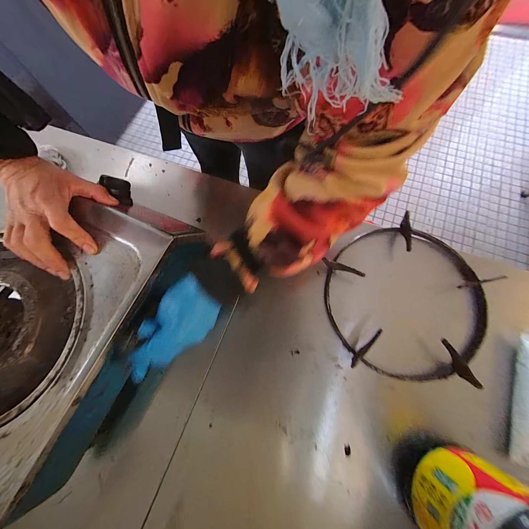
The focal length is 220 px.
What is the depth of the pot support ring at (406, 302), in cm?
33.0
